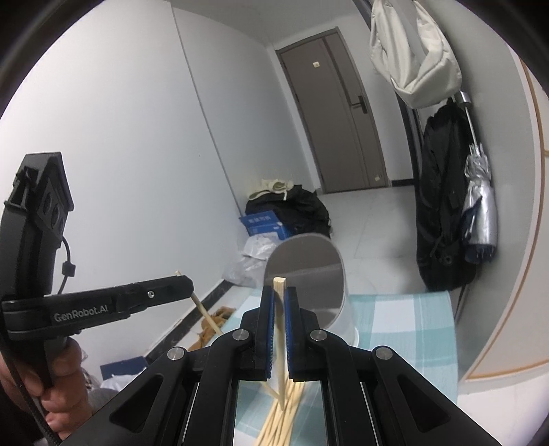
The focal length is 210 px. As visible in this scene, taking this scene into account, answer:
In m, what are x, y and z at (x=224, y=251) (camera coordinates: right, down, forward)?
(-0.361, 0.087, 1.354)

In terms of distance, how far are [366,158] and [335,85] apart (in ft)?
3.08

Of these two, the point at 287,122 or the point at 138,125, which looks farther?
the point at 287,122

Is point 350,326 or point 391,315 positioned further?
point 391,315

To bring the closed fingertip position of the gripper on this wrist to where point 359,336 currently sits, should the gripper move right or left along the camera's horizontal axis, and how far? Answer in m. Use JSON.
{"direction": "right", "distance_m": 0.129}

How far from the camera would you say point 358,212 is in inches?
71.05

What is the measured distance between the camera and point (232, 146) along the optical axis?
144.1 centimetres

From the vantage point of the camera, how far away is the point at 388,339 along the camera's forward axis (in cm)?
27.1

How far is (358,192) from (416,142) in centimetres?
162.4

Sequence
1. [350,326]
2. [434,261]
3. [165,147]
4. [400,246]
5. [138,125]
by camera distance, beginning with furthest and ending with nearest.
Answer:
[400,246] → [165,147] → [138,125] → [434,261] → [350,326]

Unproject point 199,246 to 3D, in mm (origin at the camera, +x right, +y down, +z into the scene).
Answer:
(-476, 50, 1188)

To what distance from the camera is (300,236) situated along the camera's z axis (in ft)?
0.95

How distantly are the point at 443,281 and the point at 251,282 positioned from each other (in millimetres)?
1024

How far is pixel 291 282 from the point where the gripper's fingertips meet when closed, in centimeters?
14.8

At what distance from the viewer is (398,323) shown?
0.950 feet

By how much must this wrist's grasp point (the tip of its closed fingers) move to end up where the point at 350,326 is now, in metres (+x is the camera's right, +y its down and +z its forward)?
(0.094, 0.083, 0.126)

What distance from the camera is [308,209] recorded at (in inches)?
54.39

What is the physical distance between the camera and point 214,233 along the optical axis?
128.7 cm

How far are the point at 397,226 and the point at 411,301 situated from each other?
4.041ft

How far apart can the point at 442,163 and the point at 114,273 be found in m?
1.22

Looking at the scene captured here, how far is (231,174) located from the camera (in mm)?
1424

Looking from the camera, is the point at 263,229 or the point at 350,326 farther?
the point at 263,229

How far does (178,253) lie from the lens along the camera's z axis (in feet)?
3.50

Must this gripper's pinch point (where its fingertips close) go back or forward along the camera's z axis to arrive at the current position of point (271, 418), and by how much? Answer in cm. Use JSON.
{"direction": "forward", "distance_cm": 8.0}

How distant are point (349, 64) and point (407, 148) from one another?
44.92 inches

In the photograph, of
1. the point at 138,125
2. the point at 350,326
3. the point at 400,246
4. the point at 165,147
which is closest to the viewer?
the point at 350,326

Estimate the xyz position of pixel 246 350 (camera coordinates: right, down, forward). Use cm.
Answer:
(-1.3, 4.3, 7.2)
